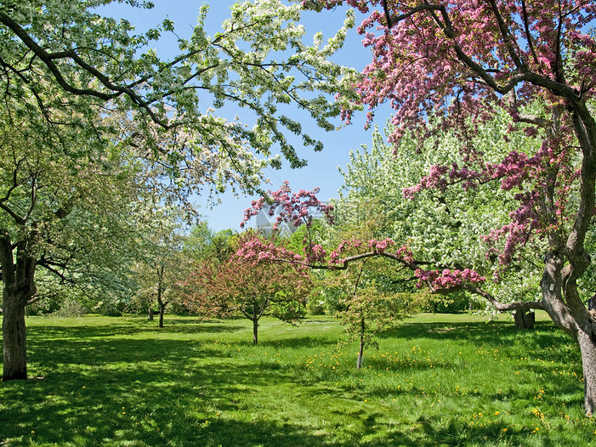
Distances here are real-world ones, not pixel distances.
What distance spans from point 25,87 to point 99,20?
107 inches

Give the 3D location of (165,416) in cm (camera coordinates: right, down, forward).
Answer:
(-268, 393, 860)

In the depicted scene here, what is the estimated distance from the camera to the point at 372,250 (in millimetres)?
9480

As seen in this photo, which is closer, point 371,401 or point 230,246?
point 371,401

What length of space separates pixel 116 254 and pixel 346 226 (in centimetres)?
1046

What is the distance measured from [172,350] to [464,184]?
15.3 m

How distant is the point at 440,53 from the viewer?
258 inches

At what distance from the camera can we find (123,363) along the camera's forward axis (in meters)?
15.4

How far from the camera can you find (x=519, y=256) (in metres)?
12.1

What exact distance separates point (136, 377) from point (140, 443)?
607 centimetres

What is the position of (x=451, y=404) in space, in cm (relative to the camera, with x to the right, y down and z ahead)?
(325, 382, 855)

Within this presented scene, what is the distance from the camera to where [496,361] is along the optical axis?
12.7 m

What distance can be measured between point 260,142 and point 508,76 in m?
3.99

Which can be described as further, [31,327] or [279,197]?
[31,327]

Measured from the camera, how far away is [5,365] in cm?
1166

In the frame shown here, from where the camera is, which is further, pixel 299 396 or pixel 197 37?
pixel 299 396

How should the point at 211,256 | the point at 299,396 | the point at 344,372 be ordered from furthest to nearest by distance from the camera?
1. the point at 211,256
2. the point at 344,372
3. the point at 299,396

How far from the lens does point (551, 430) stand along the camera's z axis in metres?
6.70

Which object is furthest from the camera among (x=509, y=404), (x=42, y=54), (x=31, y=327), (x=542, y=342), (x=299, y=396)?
(x=31, y=327)

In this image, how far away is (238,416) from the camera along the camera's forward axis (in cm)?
864

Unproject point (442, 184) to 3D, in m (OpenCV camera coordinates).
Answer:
(2.99, -0.80, 8.39)

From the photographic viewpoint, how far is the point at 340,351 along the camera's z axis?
16476 millimetres

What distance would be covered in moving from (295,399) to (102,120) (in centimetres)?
891
